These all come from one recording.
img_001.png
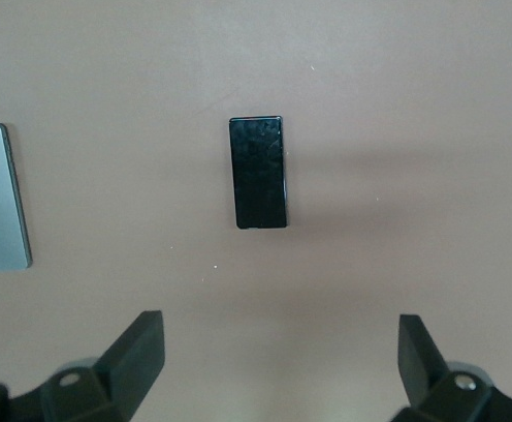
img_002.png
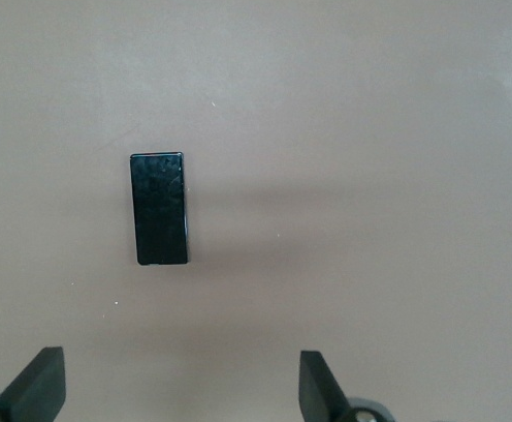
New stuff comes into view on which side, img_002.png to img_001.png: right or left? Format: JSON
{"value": "left"}

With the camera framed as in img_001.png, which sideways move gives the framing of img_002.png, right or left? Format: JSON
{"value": "right"}

